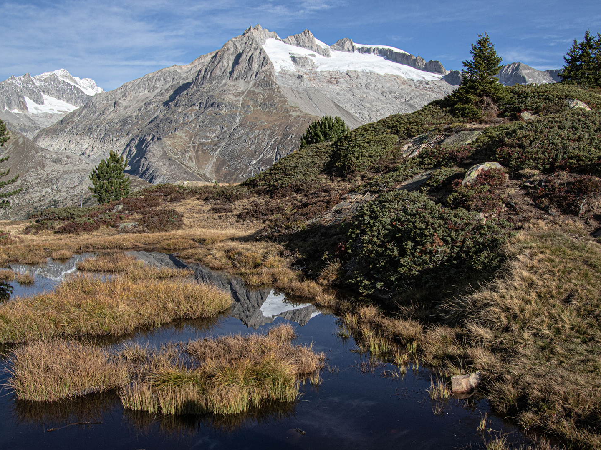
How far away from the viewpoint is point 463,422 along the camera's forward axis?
6527 millimetres

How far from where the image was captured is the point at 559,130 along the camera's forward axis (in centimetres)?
1746

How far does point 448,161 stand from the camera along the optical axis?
23.6 metres

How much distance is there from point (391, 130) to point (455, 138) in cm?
957

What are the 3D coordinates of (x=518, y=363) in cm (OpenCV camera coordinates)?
(436, 278, 734)

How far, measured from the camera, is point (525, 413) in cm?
624

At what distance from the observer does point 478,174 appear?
1660cm

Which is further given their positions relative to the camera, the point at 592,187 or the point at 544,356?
the point at 592,187

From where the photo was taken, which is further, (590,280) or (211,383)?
(590,280)

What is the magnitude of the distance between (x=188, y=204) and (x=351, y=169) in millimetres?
20196

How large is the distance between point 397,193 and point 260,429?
12283mm

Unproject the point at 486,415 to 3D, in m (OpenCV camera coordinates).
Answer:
(3.39, 3.46, 6.66)

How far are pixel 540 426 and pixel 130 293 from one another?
12.1 metres

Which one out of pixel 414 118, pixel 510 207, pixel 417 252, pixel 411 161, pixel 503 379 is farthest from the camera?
pixel 414 118

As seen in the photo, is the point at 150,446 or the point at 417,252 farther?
the point at 417,252

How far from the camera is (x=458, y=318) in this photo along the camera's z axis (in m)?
9.72

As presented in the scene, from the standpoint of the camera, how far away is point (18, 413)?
6.96 metres

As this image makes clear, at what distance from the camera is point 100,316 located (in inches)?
442

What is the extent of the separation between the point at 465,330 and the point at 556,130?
13.8 meters

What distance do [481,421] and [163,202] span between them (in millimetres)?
41493

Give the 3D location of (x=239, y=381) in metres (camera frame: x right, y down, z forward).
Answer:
(-1.23, 3.16, 7.44)

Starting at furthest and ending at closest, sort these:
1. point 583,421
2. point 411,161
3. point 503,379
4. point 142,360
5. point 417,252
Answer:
point 411,161, point 417,252, point 142,360, point 503,379, point 583,421

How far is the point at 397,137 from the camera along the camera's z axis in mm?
33157
